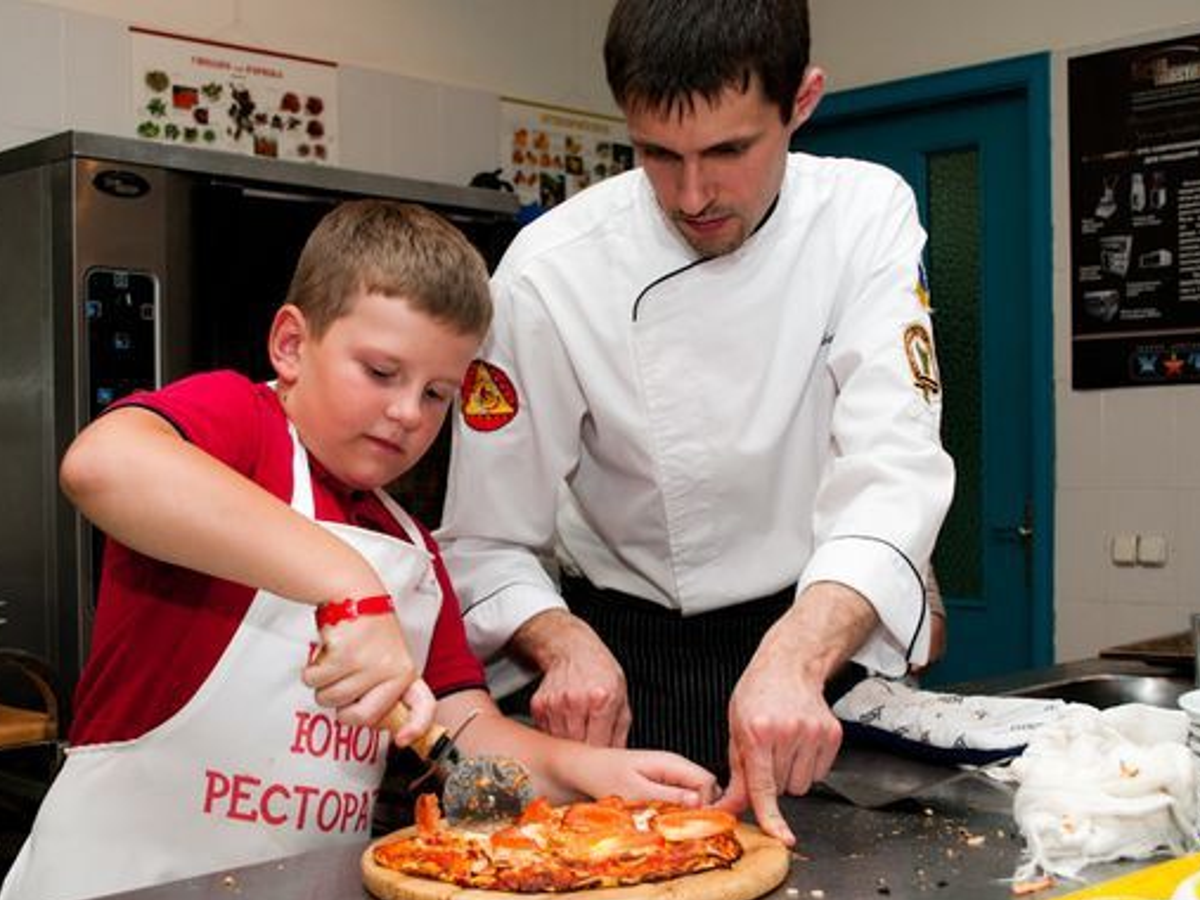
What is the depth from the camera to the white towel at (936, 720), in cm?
146.8
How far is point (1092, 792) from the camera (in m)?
1.148
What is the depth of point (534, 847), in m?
1.092
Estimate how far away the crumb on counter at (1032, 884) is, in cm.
106.6
